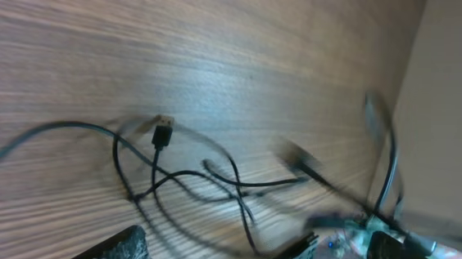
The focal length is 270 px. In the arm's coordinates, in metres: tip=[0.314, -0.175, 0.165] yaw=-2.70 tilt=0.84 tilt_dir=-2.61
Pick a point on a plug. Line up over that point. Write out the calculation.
Plug: at (160, 139)
Spot straight below the gripper: (89, 130)
Offset right in the picture ≈ 0.057 m
Offset up in the picture ≈ -0.022 m
Picture right, in the arm's axes = (cos(yaw), sin(yaw)) = (cos(-2.70), sin(-2.70)) = (-0.904, -0.427)
Picture up, in the arm's axes = (-sin(yaw), cos(yaw)) = (0.427, -0.904)
Move = offset right × picture right + offset up × picture up = 0.057 × (-0.904, -0.427) + (-0.022) × (0.427, -0.904) = (-0.061, -0.004) m
Target = tip + move = (0.314, -0.175) + (-0.061, -0.004) = (0.253, -0.179) m
Distance to move = √((-0.061)² + (-0.004)²) = 0.061 m
Lined up before the move (within 0.02 m)? 0.061 ≥ 0.02, so no
